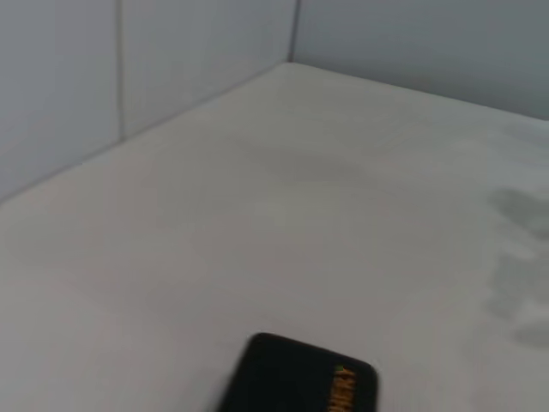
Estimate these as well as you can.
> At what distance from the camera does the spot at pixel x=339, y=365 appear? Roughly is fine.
11 inches or so.
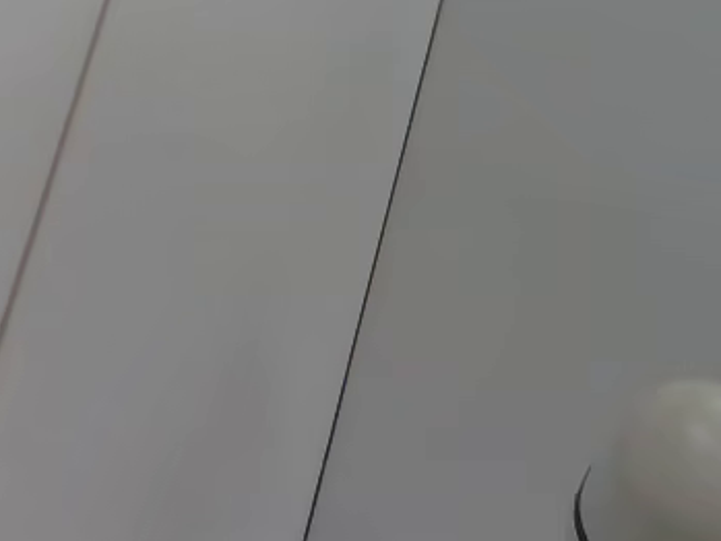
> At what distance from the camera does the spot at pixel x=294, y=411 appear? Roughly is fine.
36 inches or so.
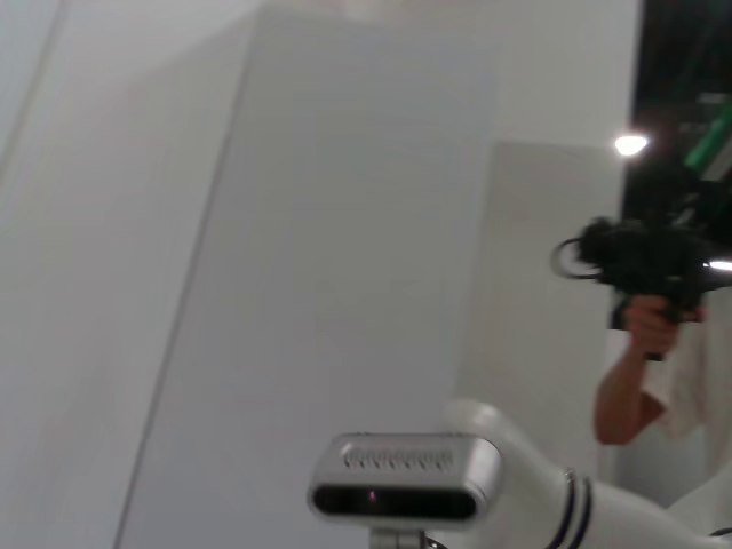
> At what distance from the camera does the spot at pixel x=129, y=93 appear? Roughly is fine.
31 inches or so.
